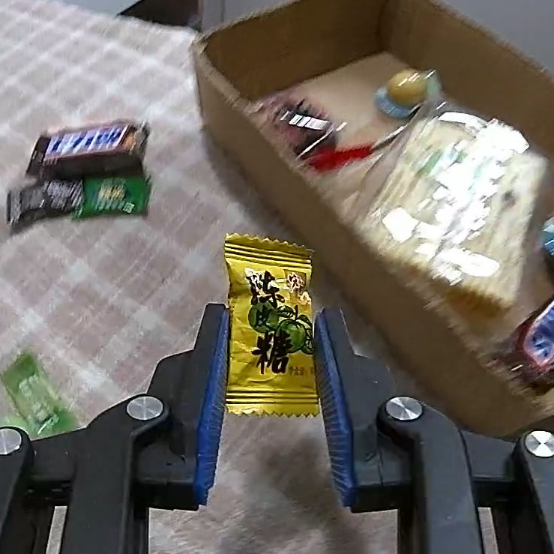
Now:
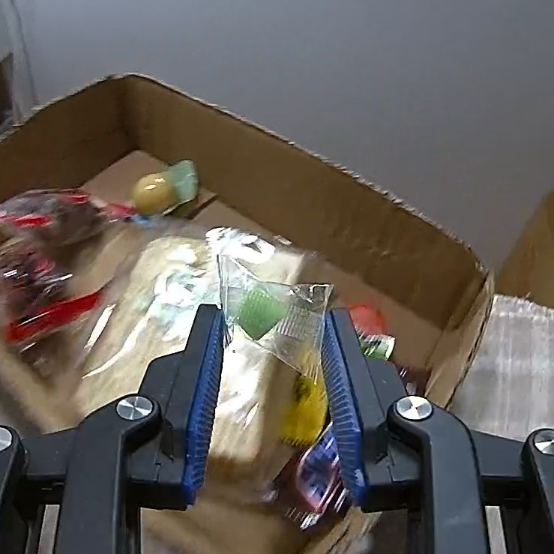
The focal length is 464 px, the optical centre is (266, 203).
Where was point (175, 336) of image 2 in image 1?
[449, 195]
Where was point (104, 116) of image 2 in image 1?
[365, 15]
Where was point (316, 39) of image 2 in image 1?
[514, 6]
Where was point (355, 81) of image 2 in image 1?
[541, 54]
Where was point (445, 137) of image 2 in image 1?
out of view
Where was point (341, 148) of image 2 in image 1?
hidden
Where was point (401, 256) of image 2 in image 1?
out of view
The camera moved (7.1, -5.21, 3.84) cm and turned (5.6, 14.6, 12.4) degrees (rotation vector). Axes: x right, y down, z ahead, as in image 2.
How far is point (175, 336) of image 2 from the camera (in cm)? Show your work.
Match in image 1: (449, 195)
Lens distortion: too large to triangulate
Depth ≈ 18.8 cm
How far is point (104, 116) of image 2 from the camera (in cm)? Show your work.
Match in image 1: (365, 15)
Lens distortion: too large to triangulate
Depth ≈ 29.4 cm
